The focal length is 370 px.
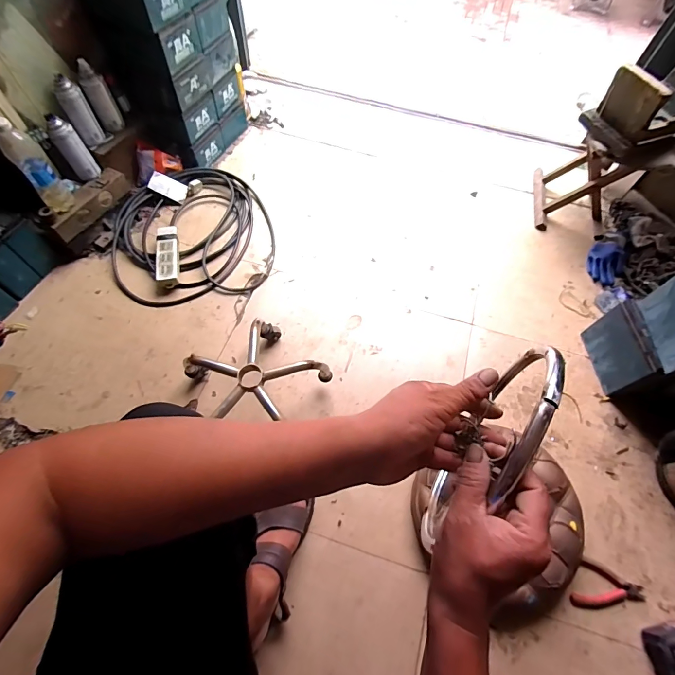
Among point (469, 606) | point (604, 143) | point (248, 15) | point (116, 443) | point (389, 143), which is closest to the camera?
point (116, 443)

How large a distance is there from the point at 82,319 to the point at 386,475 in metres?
0.963

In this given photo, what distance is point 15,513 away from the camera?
0.727ft

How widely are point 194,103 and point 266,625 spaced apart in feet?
4.339

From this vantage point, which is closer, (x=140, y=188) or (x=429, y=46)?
(x=140, y=188)

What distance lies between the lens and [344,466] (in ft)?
1.008

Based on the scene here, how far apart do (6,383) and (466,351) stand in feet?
3.668

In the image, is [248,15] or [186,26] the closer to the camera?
[186,26]

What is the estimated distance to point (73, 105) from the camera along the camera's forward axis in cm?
95.7

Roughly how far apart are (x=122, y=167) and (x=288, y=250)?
57.3cm

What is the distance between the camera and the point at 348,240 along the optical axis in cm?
114.3

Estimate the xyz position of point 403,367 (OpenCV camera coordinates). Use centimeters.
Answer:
(16.9, 7.7, 95.3)

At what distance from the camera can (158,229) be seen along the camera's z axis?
3.533 ft

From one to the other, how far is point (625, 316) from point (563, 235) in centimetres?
44.1

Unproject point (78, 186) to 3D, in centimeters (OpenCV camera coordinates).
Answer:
(-71.4, -41.7, 103.0)

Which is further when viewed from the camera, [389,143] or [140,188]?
[389,143]

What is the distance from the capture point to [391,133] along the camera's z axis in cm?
146.5

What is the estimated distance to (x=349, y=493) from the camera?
794mm

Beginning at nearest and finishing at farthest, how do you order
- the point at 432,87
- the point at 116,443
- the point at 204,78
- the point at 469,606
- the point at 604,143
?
the point at 116,443 → the point at 469,606 → the point at 604,143 → the point at 204,78 → the point at 432,87

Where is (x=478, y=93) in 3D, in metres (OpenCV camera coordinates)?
(0.697, -1.205, 1.845)

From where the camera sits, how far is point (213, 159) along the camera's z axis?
4.162 feet

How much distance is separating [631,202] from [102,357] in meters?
1.628

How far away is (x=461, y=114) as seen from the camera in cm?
170.8
